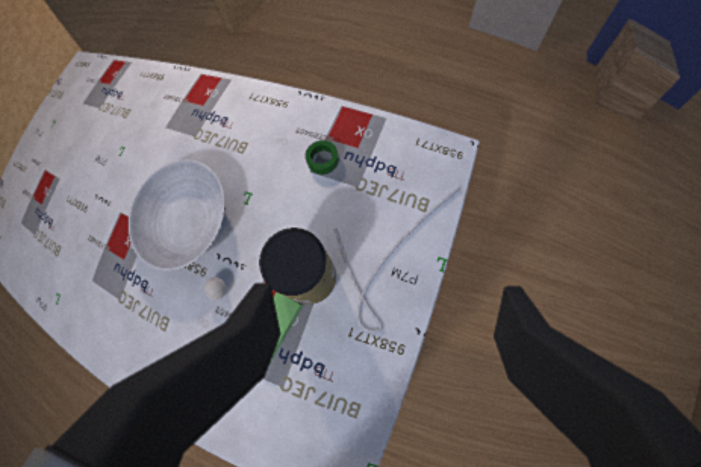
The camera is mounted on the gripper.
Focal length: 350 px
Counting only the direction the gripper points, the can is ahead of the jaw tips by 23.8 cm.
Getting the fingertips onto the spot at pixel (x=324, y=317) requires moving 8.3 cm to the left, 23.7 cm down and 28.9 cm forward.
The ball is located 41.0 cm from the end effector's fingertips.
